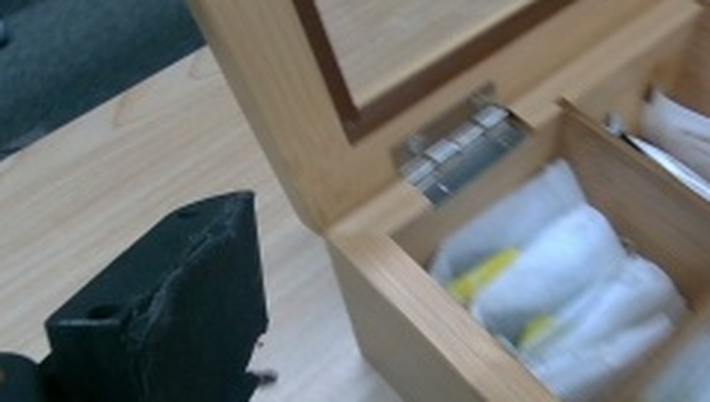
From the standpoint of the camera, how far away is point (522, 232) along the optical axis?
7.43 inches

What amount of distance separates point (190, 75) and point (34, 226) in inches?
3.89

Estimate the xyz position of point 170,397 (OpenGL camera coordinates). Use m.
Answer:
(-0.020, -0.021, -0.072)

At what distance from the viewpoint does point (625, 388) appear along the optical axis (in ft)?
0.461

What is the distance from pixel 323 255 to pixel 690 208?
138 millimetres

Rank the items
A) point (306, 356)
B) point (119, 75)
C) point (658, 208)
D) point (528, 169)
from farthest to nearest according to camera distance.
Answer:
point (119, 75) → point (306, 356) → point (528, 169) → point (658, 208)

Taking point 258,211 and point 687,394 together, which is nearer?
point 687,394

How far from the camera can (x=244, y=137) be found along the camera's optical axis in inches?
11.76

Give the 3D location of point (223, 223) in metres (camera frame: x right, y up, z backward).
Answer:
(-0.016, -0.003, -0.086)

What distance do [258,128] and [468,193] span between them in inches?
2.34

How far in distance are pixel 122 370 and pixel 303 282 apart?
0.595ft

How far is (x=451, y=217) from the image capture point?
0.181 metres

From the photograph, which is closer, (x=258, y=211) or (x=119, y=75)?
(x=258, y=211)

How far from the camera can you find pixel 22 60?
4.717ft

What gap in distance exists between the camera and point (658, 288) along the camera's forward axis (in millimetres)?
168

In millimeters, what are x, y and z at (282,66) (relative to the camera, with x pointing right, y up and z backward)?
(-15, 30, -150)

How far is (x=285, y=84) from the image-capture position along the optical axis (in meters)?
0.151

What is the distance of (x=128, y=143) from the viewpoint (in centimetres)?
30.5

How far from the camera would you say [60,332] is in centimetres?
6.7

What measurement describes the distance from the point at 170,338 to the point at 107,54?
1460mm

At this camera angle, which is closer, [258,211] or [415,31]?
[258,211]

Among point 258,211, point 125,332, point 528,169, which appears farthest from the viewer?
point 258,211

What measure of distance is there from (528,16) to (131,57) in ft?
4.381
